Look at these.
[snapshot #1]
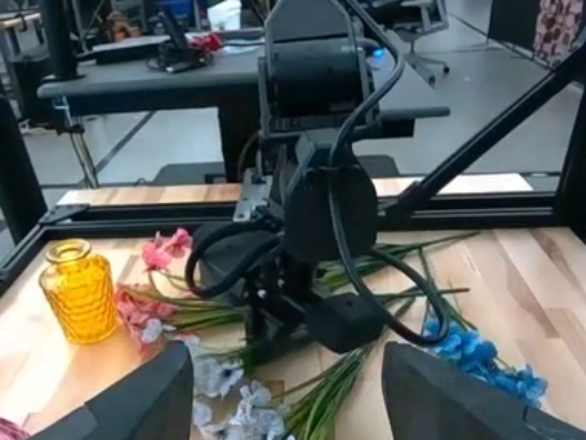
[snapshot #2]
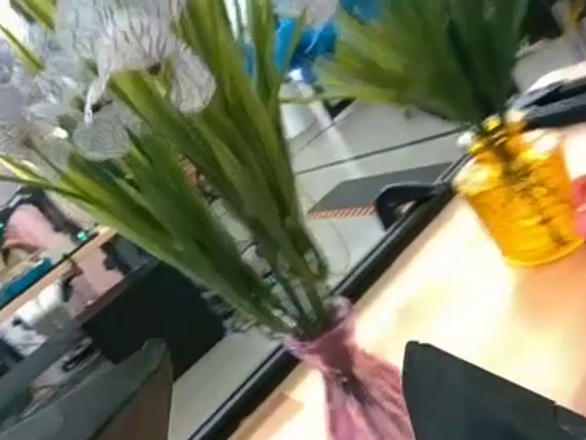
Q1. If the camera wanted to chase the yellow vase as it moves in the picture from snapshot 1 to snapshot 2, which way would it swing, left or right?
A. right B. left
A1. A

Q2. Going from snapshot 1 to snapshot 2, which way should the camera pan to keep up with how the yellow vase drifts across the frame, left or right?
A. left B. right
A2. B

